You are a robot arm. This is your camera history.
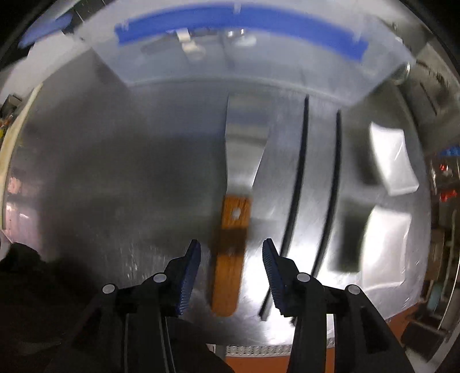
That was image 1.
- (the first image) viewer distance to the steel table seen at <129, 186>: 16.7 cm
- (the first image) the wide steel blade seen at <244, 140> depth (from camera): 16.3 cm
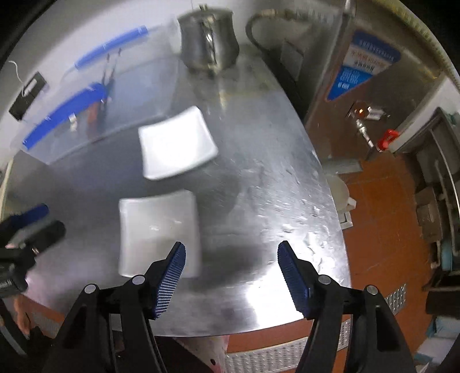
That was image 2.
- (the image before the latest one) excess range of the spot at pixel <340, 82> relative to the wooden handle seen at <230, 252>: 2.5 cm
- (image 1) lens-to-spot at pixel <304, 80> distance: 17.3 cm
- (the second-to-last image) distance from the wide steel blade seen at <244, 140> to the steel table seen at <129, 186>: 12.8 cm
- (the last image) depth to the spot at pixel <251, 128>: 24.4 cm
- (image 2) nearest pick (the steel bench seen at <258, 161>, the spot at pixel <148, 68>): the steel bench seen at <258, 161>
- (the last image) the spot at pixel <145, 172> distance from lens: 22.9 cm
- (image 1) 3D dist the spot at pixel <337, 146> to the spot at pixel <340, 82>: 10.8 cm
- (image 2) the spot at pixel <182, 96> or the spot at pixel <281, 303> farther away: the spot at pixel <182, 96>
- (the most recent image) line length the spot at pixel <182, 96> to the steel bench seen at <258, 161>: 18.9 cm
